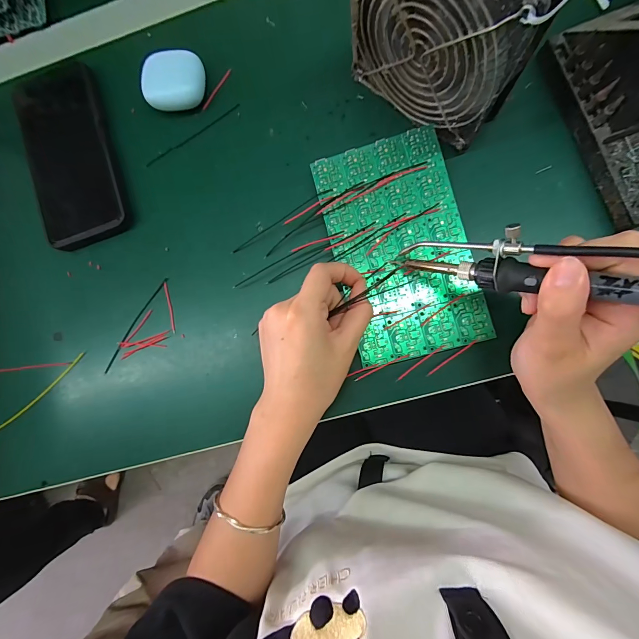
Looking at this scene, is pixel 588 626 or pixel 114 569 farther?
pixel 114 569

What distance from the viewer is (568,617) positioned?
168 millimetres

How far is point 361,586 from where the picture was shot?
0.673ft

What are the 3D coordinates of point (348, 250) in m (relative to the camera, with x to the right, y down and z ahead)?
(0.023, -0.055, 0.265)

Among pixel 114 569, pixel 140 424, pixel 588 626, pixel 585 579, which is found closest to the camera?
pixel 588 626

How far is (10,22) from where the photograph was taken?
1.069 feet

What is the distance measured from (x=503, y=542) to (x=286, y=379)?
182mm

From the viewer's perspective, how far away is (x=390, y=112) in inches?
11.07

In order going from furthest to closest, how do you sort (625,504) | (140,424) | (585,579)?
1. (140,424)
2. (625,504)
3. (585,579)

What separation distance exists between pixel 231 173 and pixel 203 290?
0.107 m

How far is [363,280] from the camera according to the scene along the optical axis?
255mm

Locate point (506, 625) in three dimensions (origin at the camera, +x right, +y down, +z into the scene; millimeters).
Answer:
(97, 159, 171)

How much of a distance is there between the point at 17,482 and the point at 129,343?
0.178m

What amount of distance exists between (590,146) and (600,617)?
0.302 m

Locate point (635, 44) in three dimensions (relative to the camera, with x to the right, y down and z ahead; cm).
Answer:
(20.2, -17.6, 21.1)

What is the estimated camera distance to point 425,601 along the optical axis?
0.620ft

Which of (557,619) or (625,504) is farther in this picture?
(625,504)

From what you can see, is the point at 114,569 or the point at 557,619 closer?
the point at 557,619

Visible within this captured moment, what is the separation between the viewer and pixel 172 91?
0.939ft

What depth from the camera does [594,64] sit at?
0.236 metres

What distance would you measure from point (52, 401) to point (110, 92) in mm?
296

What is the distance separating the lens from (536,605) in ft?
0.574

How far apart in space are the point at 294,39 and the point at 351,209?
0.568ft
